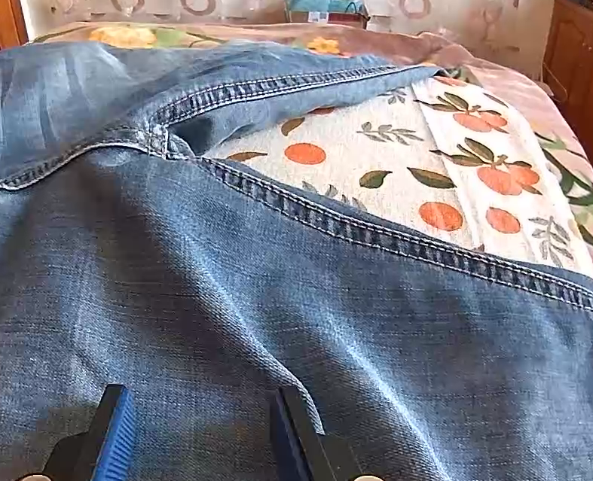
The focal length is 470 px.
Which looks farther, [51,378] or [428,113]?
[428,113]

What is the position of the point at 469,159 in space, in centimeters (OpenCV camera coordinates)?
(10.3, -4.8, 25.8)

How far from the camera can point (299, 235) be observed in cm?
18.5

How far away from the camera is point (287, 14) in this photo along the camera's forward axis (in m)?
1.735

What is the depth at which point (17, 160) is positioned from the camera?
0.194 meters

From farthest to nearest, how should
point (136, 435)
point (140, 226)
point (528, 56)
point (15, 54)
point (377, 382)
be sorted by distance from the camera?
point (528, 56), point (15, 54), point (140, 226), point (377, 382), point (136, 435)

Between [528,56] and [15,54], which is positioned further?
[528,56]

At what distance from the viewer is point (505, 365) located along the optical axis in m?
0.156

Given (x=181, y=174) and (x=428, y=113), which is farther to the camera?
(x=428, y=113)

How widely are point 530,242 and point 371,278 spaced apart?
97mm

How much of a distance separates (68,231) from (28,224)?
0.075 feet

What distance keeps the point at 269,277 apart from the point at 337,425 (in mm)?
61

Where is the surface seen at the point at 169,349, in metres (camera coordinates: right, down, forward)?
(-0.040, 0.035, 0.140)

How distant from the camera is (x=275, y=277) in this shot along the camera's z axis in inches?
6.59

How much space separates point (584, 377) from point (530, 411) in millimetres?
36

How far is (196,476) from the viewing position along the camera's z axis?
113mm

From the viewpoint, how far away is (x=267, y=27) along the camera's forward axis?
4.224 ft

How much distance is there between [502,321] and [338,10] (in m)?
1.782

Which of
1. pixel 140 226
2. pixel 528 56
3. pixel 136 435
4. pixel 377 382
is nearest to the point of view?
pixel 136 435

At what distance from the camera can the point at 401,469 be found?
0.386 feet

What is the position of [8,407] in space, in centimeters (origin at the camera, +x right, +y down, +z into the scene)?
(-8.9, 5.2, 11.7)

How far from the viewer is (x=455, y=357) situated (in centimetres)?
15.8

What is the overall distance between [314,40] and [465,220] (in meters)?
1.092
